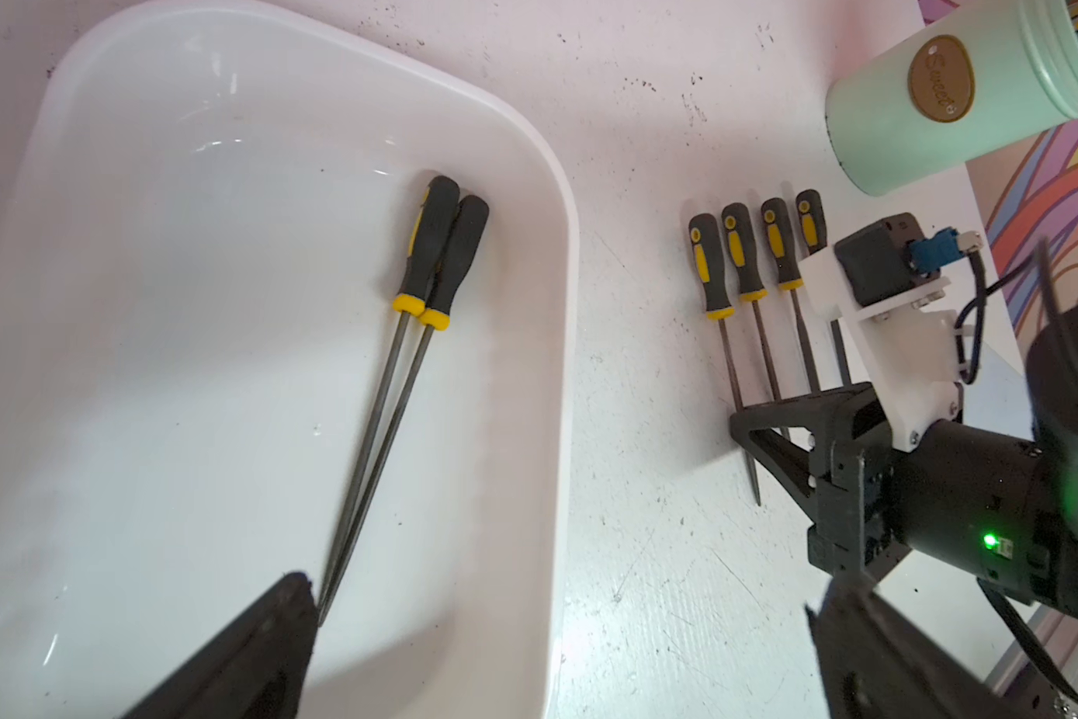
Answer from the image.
From the image, the width of the pencil cup at column 989, row 78 is estimated at 95 mm.
Looking through the camera, the pencil cup at column 989, row 78 is about 352 mm away.
